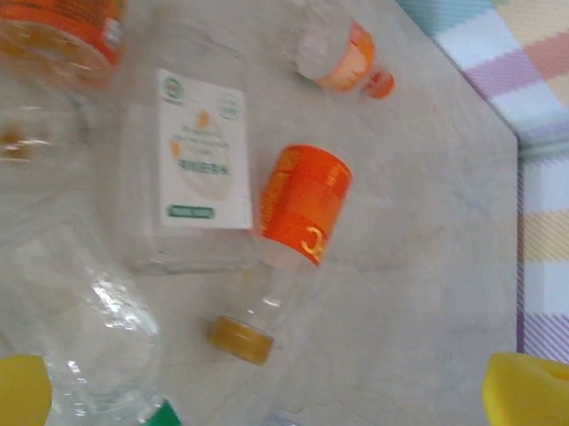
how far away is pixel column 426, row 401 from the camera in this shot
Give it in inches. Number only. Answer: 18.4
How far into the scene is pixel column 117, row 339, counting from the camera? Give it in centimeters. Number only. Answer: 20.0
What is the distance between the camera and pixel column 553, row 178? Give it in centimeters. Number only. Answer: 77.1
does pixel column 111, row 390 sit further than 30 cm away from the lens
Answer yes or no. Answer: no
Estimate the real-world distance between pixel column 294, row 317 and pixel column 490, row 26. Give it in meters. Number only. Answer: 0.462
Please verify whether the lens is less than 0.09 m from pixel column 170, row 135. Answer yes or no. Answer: no
